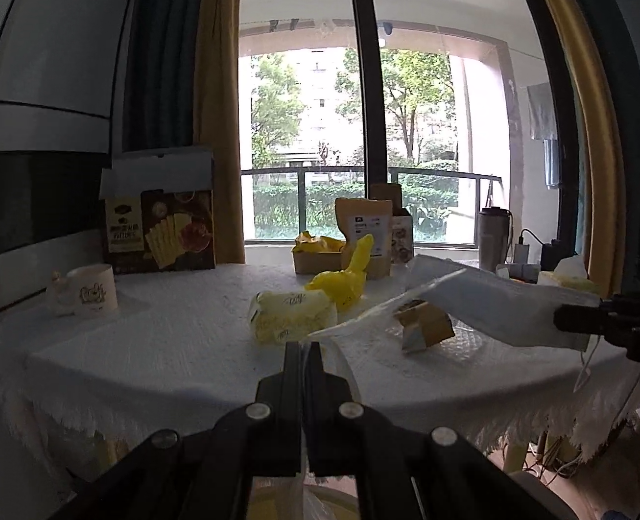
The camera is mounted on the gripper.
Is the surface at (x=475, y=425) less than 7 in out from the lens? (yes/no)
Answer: no
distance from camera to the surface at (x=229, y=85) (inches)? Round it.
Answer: approx. 29 in
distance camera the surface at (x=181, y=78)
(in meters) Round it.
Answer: approx. 0.72 m
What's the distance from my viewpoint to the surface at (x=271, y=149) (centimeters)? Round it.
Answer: approx. 244 cm
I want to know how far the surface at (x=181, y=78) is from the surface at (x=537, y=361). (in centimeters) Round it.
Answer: approx. 106 cm
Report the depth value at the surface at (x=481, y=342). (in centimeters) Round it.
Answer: approx. 37 cm
